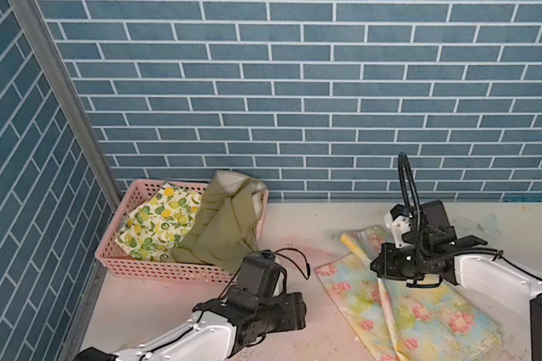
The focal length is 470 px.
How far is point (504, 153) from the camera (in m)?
1.162
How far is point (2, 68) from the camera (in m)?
0.840
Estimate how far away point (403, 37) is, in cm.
93.9
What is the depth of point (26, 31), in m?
0.894
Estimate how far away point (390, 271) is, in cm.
89.5
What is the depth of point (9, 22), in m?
0.861
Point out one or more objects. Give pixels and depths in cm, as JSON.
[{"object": "lemon print skirt", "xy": [146, 223], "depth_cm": 114.7}, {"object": "olive green skirt", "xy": [225, 230], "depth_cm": 107.5}, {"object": "pink plastic basket", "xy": [188, 230], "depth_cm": 114.7}]
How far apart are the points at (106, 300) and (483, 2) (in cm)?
98.8
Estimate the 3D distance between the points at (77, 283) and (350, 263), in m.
0.626
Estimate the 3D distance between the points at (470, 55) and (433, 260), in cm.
48.0
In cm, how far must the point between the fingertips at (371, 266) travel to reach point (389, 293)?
7.0
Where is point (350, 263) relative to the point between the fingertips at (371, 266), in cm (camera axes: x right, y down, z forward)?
-3.8, -0.1, 10.8
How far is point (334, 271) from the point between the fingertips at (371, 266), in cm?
12.8
